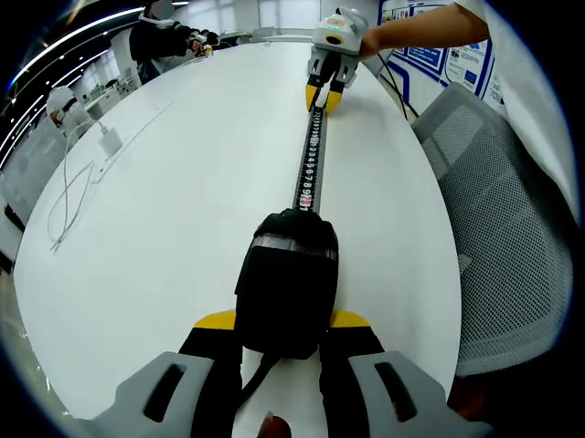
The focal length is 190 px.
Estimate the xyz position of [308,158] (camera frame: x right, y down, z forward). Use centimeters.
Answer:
(2.5, -7.5, 22.2)

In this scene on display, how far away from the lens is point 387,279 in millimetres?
154

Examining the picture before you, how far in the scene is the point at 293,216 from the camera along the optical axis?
87 mm

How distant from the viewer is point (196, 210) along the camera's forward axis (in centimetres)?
19.6

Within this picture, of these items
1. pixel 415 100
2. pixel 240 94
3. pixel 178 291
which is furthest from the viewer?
pixel 415 100

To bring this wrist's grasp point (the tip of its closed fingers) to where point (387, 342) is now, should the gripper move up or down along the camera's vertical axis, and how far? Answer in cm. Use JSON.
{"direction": "down", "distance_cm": 4.4}

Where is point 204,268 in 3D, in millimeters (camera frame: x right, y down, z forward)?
(-76, 43, 162)

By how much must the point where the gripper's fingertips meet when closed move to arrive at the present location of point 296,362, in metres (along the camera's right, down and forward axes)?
(0.003, 0.051, 0.004)

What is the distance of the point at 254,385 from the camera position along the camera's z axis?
10.5 centimetres

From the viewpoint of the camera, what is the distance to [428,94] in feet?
5.13

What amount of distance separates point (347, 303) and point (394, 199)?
0.13 meters

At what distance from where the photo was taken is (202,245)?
0.17m

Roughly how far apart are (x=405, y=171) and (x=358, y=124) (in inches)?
4.82

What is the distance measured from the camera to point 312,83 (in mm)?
267

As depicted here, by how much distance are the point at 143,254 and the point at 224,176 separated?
0.439ft

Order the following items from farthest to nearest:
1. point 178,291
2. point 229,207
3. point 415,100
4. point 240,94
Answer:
point 415,100
point 240,94
point 229,207
point 178,291

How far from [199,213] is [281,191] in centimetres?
9.2

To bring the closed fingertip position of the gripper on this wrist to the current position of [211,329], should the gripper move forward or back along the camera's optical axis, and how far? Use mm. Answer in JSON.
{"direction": "back", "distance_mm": 35}

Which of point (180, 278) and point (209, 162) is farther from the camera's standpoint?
point (209, 162)

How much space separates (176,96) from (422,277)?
684mm

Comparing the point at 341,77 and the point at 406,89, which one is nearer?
the point at 341,77

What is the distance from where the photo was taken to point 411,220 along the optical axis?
0.617ft

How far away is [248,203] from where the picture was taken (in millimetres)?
201

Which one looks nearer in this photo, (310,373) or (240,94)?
(310,373)

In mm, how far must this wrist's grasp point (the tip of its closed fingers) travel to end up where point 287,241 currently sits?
64

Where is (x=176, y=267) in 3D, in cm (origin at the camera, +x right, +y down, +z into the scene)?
(-10.7, 4.5, 16.1)

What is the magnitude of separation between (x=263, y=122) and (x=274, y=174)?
129mm
